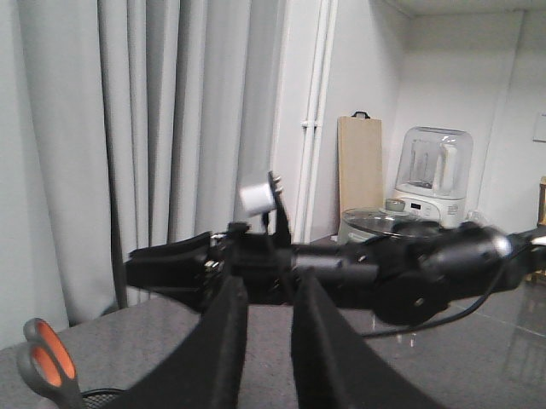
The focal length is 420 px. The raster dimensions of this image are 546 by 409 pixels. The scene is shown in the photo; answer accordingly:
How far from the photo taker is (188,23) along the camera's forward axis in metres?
0.769

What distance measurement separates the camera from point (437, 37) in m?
1.433

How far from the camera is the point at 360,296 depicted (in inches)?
13.13

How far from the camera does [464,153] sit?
50.07 inches

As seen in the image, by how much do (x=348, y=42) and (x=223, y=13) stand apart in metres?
0.466

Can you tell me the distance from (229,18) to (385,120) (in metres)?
0.785

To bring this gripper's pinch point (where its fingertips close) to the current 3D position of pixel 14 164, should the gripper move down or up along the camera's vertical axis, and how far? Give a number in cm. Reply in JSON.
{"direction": "up", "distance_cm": 6.4}

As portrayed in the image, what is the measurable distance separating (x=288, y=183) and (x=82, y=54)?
2.009ft

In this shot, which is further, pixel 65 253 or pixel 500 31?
pixel 500 31

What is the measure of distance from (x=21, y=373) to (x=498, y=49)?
1.466 metres

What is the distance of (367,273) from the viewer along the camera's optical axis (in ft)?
1.096

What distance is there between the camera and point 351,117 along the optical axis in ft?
4.184

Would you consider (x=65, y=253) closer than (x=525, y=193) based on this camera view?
Yes

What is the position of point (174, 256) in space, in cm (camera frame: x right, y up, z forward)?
(-7.9, -5.5, 33.6)

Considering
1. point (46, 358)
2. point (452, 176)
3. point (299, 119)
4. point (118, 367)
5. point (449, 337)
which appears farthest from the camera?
point (452, 176)

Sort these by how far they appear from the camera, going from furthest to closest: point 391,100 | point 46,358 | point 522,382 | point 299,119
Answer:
point 391,100, point 299,119, point 522,382, point 46,358

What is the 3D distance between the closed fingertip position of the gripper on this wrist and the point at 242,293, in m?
0.017

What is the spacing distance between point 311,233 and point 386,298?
0.903 m

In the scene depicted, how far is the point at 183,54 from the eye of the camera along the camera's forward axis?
782 mm

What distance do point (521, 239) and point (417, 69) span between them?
4.129 ft

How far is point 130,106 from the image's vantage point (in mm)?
706

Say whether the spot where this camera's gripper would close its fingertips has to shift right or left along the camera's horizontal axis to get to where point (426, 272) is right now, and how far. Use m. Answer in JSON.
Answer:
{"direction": "right", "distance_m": 0.120}

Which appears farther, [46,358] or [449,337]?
[449,337]

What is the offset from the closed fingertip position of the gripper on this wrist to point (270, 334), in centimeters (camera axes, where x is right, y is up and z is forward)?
(-0.4, -21.5, 59.7)

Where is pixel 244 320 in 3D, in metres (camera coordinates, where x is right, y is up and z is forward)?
(-0.006, -0.027, 0.086)

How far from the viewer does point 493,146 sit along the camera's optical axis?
1.365 meters

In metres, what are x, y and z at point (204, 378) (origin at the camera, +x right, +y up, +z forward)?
(-0.011, -0.030, 0.067)
